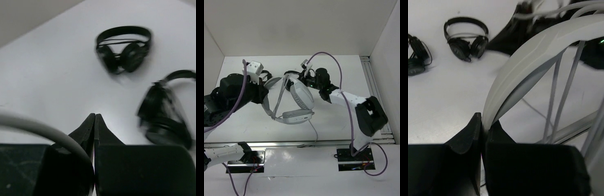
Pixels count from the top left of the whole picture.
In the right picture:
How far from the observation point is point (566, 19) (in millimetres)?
309

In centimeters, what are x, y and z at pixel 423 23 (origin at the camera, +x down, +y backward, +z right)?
(-27.1, -55.8, -29.8)

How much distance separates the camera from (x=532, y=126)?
548 millimetres

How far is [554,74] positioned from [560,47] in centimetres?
52.9

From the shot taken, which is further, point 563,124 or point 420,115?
point 563,124

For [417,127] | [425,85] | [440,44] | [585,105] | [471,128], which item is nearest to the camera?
[471,128]

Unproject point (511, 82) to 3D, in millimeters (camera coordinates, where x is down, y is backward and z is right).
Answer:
(-10, -101, 3)

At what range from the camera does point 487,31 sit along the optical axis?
1.862ft

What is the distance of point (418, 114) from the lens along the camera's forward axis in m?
0.481

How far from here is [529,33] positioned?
0.321 meters

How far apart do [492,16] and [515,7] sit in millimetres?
108

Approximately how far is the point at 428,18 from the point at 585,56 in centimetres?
54.4

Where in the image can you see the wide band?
(534,52)

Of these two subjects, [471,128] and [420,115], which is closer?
[471,128]

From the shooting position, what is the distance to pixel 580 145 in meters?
0.558

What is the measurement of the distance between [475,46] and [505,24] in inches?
7.43

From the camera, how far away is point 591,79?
2.105ft

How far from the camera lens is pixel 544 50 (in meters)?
0.099
